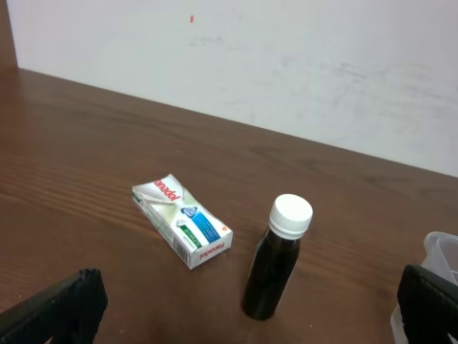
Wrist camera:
Counting only the direction the gripper points, the smooth white Panadol packet is ahead of the jaw tips by seventeen centimetres.
From the end effector fingertips to the white cap it is thirteen centimetres.
Centering the tool tip on the smooth white Panadol packet calls for a sideways translation of four centimetres to the left.
